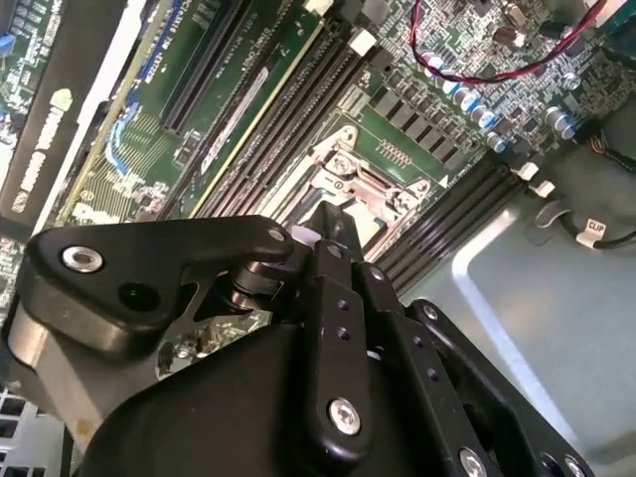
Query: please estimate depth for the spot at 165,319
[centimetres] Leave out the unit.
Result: 6.8
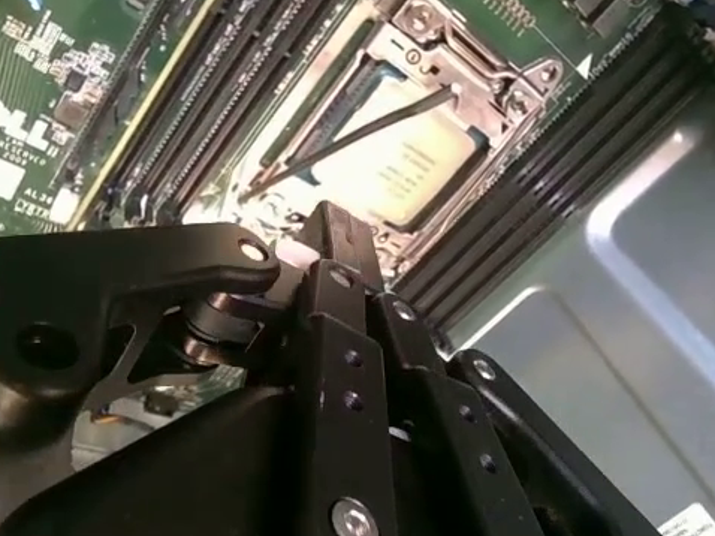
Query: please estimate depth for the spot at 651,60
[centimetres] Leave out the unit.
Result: 19.1
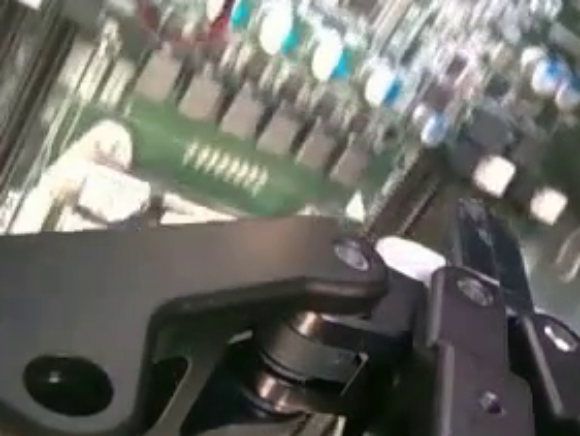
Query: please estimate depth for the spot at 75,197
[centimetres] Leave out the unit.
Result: 20.7
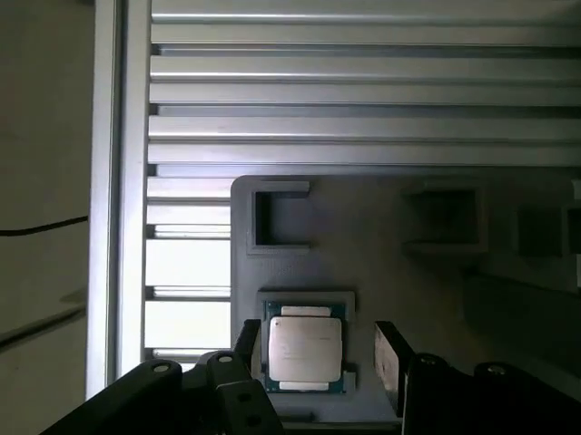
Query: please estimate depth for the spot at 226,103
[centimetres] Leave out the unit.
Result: 23.3
